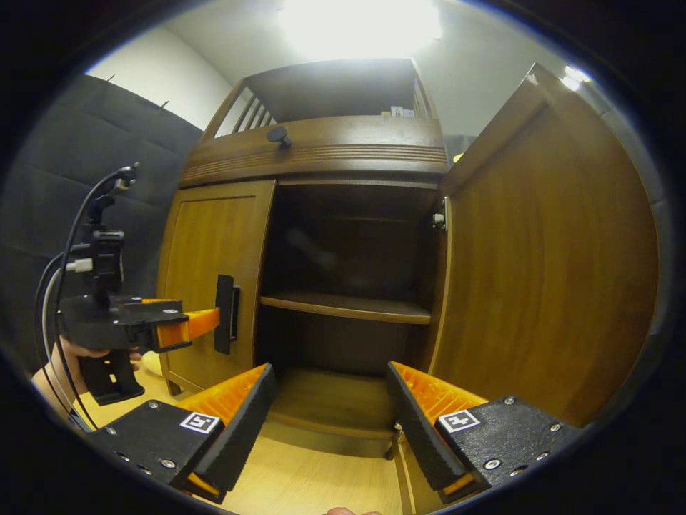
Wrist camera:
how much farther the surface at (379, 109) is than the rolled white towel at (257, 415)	Not in frame
